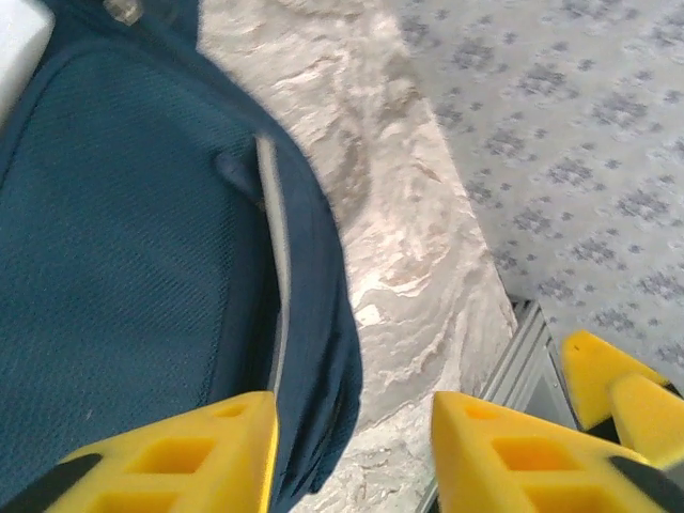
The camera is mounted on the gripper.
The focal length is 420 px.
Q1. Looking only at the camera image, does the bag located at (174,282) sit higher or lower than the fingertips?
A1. higher

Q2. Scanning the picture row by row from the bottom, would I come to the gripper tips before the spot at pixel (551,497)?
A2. no

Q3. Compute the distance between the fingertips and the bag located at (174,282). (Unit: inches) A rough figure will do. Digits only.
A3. 5

